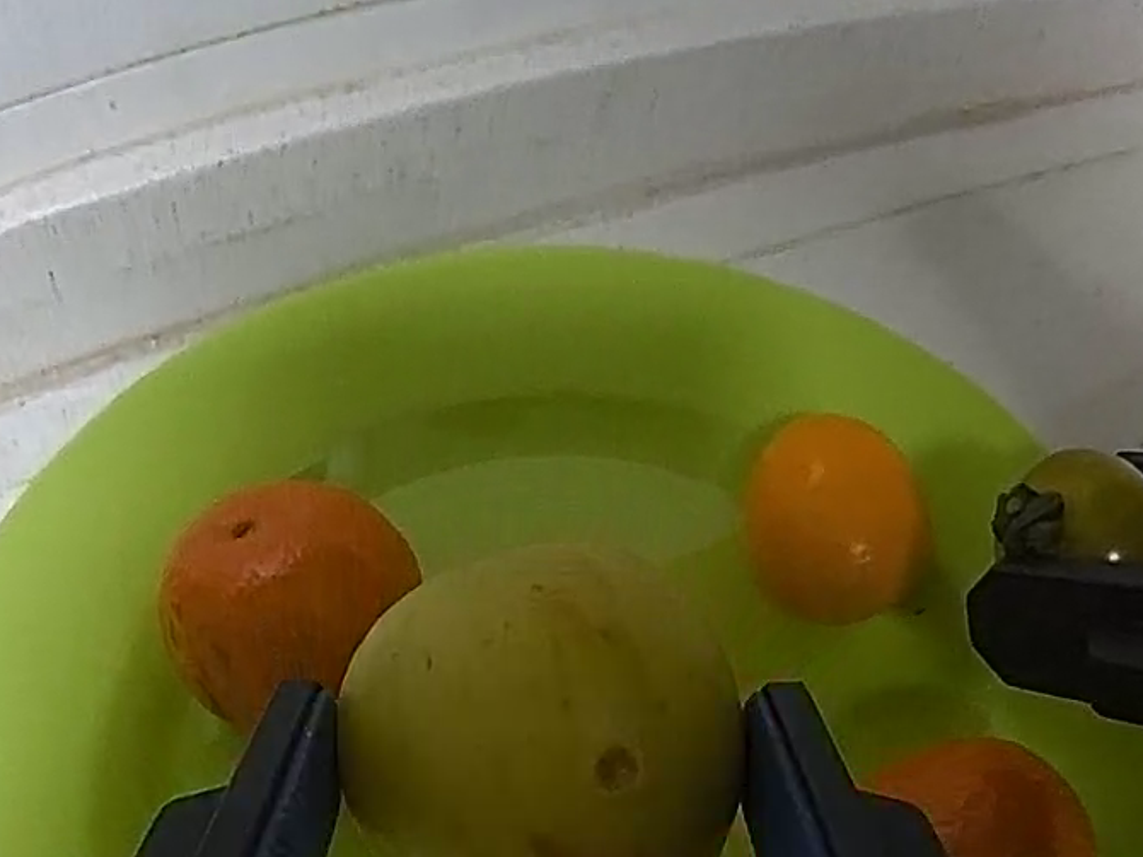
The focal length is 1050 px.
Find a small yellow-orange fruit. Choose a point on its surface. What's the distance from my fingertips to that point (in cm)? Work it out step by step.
Where the fingertips would meet: at (536, 711), depth ≈ 13.1 cm
Small yellow-orange fruit: at (835, 514), depth ≈ 16.7 cm
Ahead = object depth - fingertip depth = 16.7 - 13.1 = 3.6 cm
Right of the fingertips ≈ 4.9 cm
Down from the fingertips ≈ -2.2 cm
Straight-line distance = √(ahead² + right² + down²) = √(3.6² + 4.9² + (-2.2)²) = 6.5 cm
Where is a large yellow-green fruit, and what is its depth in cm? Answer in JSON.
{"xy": [545, 775], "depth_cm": 9.8}
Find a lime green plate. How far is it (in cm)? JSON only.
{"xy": [41, 733], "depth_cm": 15.4}
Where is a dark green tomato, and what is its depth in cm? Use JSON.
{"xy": [1099, 506], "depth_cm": 12.8}
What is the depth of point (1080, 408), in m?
0.22
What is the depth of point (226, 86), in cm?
20.6
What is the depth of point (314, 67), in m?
0.21
